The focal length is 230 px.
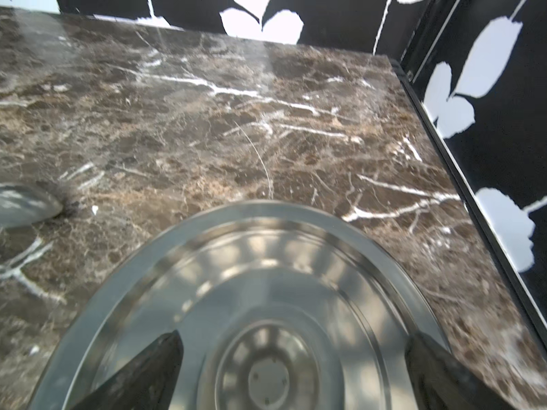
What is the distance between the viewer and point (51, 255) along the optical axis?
179mm

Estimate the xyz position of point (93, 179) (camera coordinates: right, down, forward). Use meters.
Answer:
(-0.158, -0.020, 0.216)

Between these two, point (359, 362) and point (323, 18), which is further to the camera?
point (323, 18)

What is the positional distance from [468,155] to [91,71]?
1.751ft

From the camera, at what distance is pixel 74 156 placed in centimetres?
22.8

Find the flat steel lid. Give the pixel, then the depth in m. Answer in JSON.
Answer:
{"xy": [250, 270], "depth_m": 0.175}

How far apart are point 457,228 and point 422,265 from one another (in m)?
0.066

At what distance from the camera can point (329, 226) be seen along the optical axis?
0.200 meters

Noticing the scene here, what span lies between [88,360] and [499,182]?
0.461 metres

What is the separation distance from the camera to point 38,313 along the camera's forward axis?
158mm

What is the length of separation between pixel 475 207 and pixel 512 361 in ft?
0.469

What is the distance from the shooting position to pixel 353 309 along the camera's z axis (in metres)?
0.156

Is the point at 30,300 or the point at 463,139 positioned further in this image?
the point at 463,139

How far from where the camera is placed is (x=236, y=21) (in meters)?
0.392

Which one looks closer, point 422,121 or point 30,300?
point 30,300

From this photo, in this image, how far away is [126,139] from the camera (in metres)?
0.246

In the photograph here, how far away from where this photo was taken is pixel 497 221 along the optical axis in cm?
28.5

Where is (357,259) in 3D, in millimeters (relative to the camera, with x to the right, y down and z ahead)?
(71, 43, 186)
